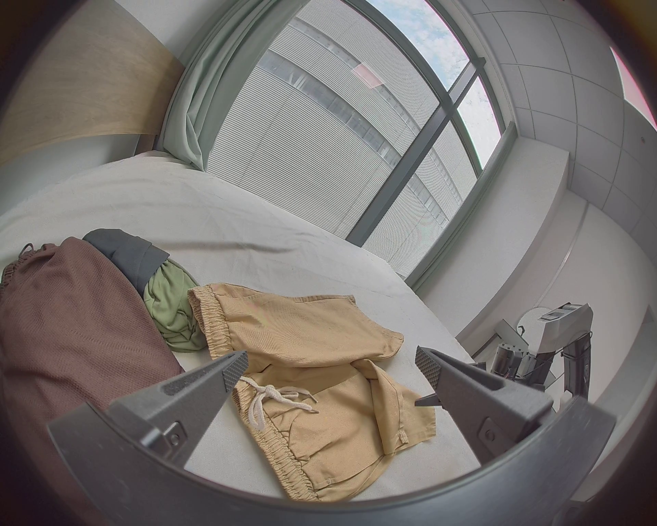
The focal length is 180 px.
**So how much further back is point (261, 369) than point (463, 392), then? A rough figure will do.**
Point (261, 369) is farther by 6 inches.

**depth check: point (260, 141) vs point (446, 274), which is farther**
That would be point (446, 274).

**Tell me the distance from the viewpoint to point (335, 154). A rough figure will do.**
Close to 44 inches.

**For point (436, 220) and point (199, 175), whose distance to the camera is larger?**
That would be point (436, 220).

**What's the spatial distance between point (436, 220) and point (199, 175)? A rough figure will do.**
The distance is about 84 inches.

